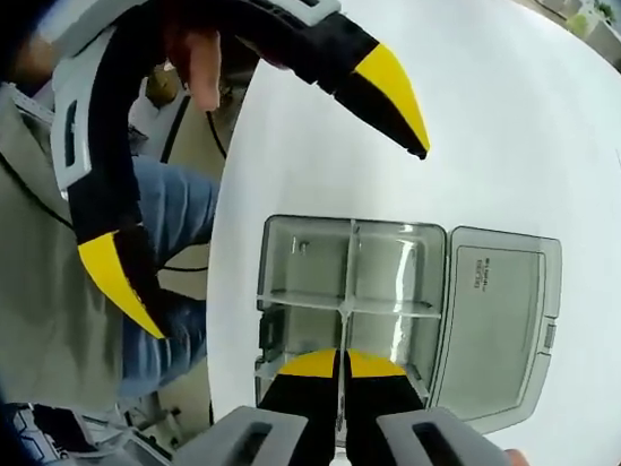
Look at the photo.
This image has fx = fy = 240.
Operator: So how far away from us is the spot at (382, 167) in this picture? (Unit: cm) Round it.
Robot: 19 centimetres
Operator: Where along the depth axis is the spot at (501, 386), counting from the camera? (Unit: cm) Round it.
Robot: 12 centimetres
Operator: What is the distance between the camera and the spot at (225, 134)? (Unit: cm) Round it.
Robot: 115 centimetres
Operator: Depth-wise, which is further back, the spot at (348, 129) or the spot at (430, 326)?
Robot: the spot at (348, 129)
Operator: Determine the distance from the spot at (501, 386) to the spot at (356, 260). (Unit: cm) Round it.
Robot: 17 centimetres
Operator: How far away from the viewer does the spot at (356, 260) sit? (Unit: cm) Round it.
Robot: 18 centimetres
Operator: Please estimate how far the spot at (225, 134) lies from the spot at (430, 326). (Unit: cm) Round it.
Robot: 129 centimetres
